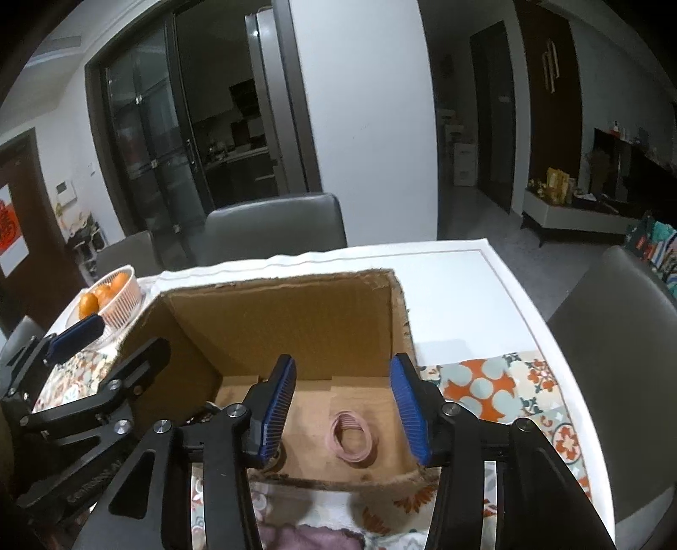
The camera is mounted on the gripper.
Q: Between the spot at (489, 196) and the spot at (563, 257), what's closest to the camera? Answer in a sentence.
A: Comparing the spot at (489, 196) and the spot at (563, 257), the smaller distance from the camera belongs to the spot at (563, 257).
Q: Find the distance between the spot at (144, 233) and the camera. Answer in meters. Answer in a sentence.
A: The z-distance from the camera to the spot at (144, 233) is 0.62 meters.
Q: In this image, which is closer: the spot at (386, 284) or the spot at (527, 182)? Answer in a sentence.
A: In this photo, of the spot at (386, 284) and the spot at (527, 182), the one closer to the camera is the spot at (386, 284).
